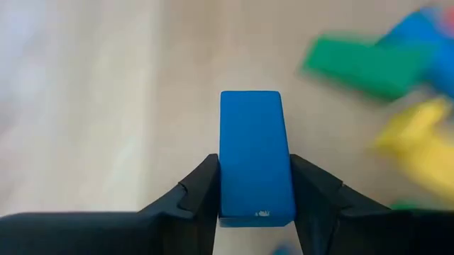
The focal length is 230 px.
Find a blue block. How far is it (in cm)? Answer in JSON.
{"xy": [257, 202], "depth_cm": 8.3}
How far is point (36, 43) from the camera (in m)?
0.180
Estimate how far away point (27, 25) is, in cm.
18.4
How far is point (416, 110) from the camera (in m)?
0.127
